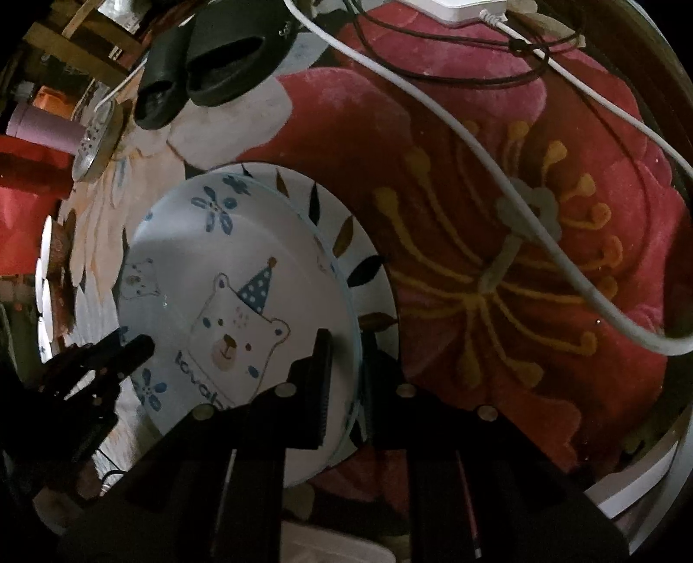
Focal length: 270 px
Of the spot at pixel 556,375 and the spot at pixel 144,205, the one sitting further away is the spot at pixel 144,205.
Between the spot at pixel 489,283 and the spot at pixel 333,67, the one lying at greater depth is the spot at pixel 333,67.
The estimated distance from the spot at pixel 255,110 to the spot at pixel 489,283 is twenty-one centimetres.
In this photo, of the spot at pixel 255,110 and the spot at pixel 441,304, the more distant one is the spot at pixel 255,110.
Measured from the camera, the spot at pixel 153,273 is sixteen centimetres away.
